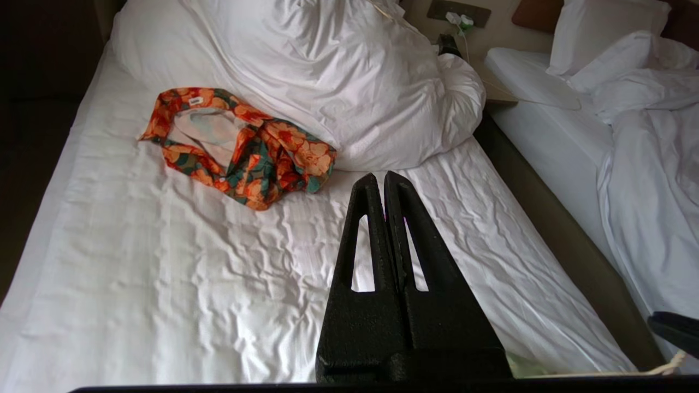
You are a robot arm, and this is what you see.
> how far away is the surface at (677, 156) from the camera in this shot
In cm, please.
about 127 centimetres
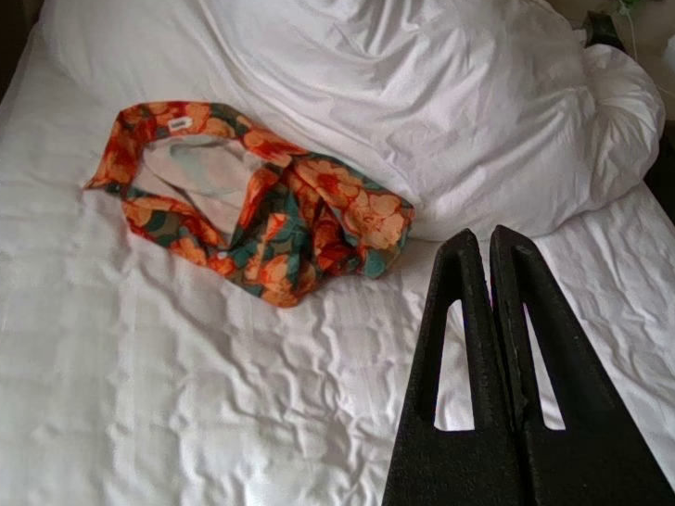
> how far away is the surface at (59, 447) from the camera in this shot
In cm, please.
about 66 centimetres
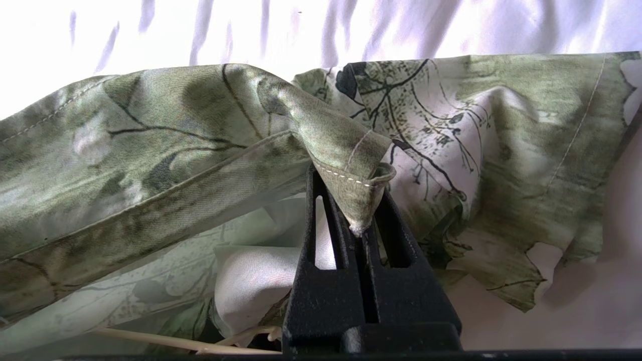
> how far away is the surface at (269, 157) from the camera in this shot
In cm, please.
about 13 centimetres
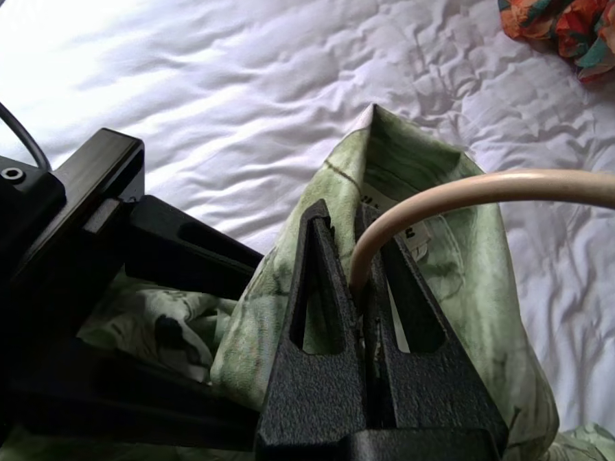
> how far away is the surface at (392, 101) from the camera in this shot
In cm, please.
about 62 centimetres
